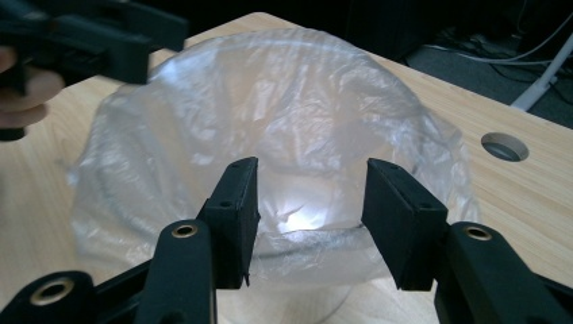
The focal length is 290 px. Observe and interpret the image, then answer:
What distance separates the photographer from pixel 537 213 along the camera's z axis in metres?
0.284

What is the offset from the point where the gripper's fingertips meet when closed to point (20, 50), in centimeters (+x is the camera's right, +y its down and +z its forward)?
(-13.6, -6.0, 2.8)

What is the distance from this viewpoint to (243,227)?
2.99 inches

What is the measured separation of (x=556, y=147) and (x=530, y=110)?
1.351 meters

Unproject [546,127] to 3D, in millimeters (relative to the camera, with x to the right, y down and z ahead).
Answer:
(328, -43, 367)

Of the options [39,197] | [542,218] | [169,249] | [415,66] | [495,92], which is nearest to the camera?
[169,249]

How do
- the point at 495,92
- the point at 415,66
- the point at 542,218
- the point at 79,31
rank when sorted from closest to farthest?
1. the point at 79,31
2. the point at 542,218
3. the point at 495,92
4. the point at 415,66

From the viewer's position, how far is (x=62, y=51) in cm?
14.0

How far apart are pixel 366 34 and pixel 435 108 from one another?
1.254 m

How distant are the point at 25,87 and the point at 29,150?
0.292 meters

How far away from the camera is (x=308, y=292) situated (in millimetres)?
244

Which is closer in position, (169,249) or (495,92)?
(169,249)

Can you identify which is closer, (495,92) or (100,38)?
(100,38)

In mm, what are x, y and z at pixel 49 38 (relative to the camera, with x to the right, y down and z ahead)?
(-110, -57, 135)

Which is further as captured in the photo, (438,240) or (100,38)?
(100,38)

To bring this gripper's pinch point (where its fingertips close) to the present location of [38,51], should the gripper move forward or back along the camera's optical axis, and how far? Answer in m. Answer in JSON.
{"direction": "forward", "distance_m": 0.028}

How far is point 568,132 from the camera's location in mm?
359

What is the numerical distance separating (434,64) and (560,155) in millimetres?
1553

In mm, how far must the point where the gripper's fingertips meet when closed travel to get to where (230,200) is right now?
44

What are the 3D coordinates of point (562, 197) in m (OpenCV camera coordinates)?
(0.280, 0.037, 0.296)

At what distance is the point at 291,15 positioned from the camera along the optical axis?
1.499m

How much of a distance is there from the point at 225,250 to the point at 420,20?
1821 millimetres

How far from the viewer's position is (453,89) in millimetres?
430

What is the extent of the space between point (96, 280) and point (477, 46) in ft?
7.176

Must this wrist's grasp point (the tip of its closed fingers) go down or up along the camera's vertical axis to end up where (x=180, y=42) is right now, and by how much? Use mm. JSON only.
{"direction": "up", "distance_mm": 93}

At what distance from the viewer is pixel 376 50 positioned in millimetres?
1533

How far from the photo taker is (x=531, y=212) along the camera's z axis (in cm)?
28.5
